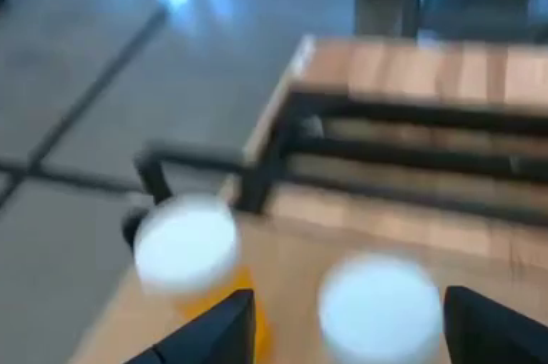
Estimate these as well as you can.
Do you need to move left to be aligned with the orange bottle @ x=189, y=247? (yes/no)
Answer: yes
